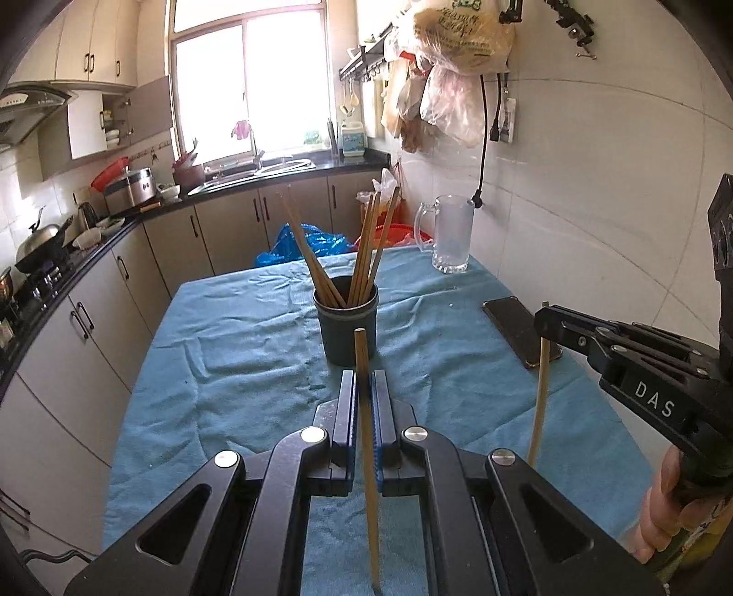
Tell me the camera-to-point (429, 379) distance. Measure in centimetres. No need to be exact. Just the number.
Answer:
36
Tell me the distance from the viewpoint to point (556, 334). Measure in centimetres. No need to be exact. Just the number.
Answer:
14
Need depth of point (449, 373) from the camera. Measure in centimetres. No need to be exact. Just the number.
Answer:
37
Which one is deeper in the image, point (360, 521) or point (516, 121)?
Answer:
point (516, 121)
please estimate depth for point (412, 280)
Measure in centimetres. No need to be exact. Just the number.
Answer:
56
